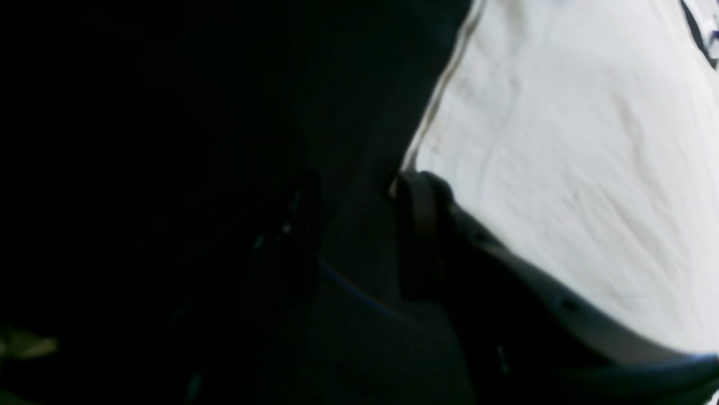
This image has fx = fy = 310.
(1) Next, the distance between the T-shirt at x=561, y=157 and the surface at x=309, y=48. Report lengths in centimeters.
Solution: Around 19.5 centimeters.
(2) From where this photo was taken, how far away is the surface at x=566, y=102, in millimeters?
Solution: Around 239 millimeters.
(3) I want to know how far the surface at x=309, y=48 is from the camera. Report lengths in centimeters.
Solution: Around 15.0 centimeters.
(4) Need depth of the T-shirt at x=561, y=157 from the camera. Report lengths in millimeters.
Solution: Around 227 millimeters.
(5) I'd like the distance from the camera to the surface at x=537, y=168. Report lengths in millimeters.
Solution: Around 213 millimeters.
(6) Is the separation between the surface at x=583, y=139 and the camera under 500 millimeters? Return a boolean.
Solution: True
